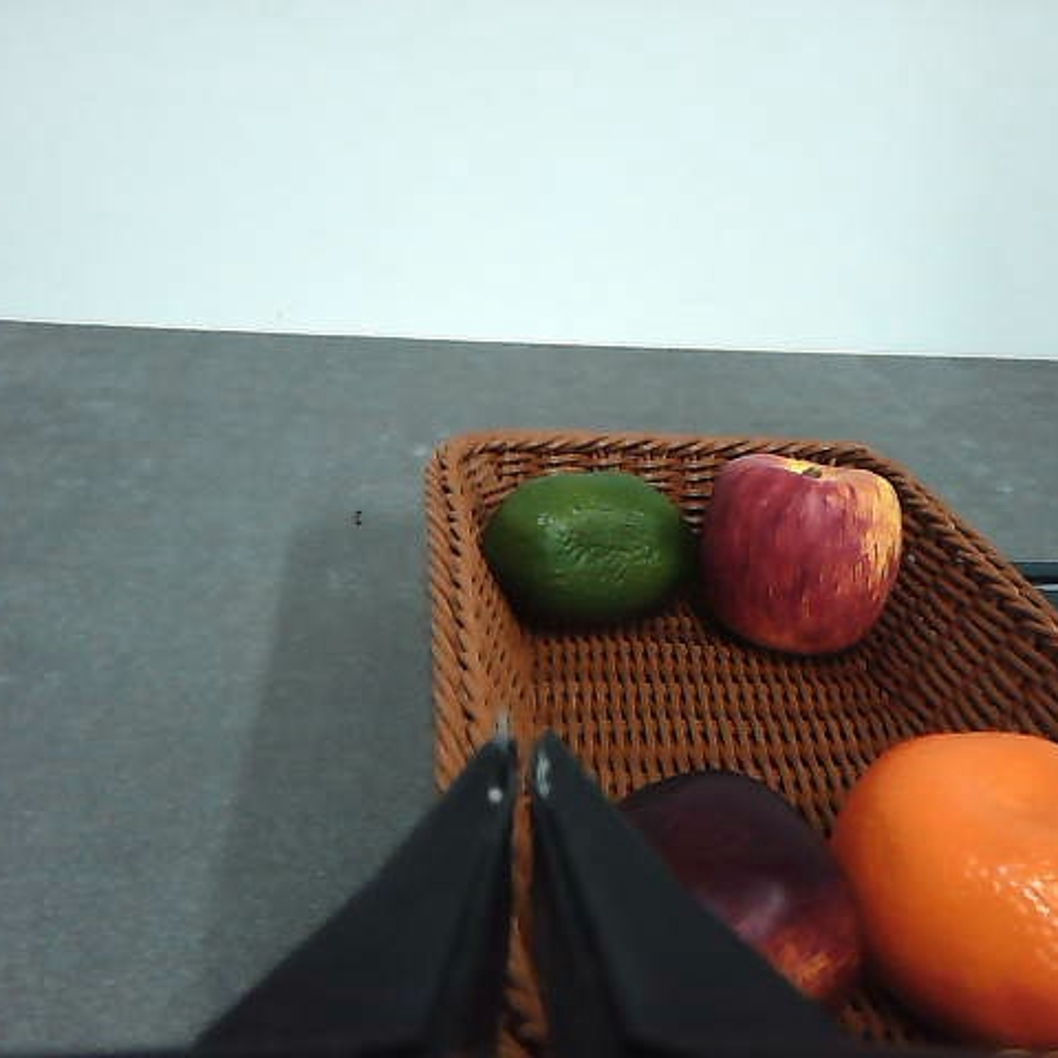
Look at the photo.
Find the red apple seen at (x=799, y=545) in the image. Is the green lime to the right or left of it?
Answer:
left
What should the robot do to move the basket seen at (x=657, y=695) to where the red apple seen at (x=799, y=545) is? Give the distances along the camera's left/right, up/down and forward/back. (in meters) Positive means right and up and forward.
Answer:
0.05, 0.05, -0.01
Does the red apple measure narrower than 0.03 m? (Y/N)
Answer:
N
